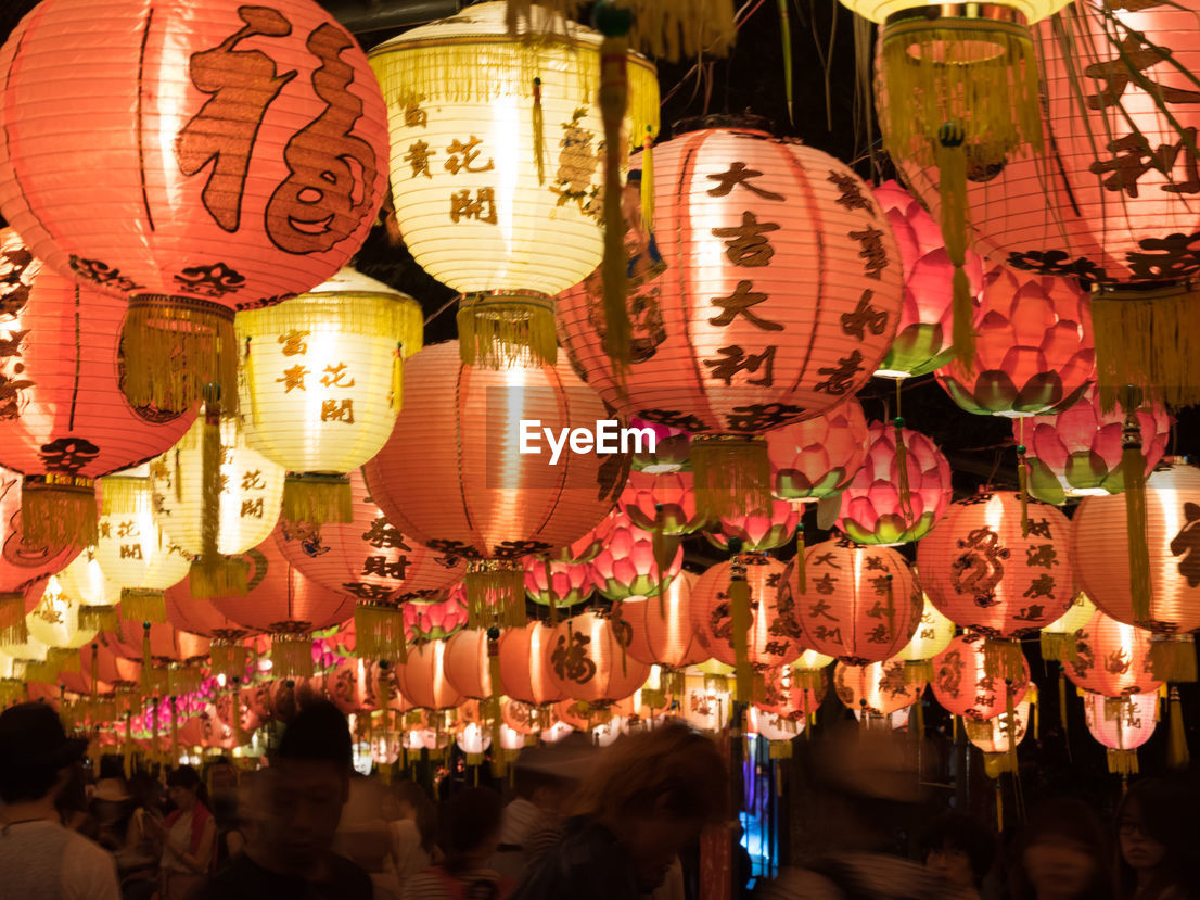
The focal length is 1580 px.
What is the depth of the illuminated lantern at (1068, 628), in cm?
811.7
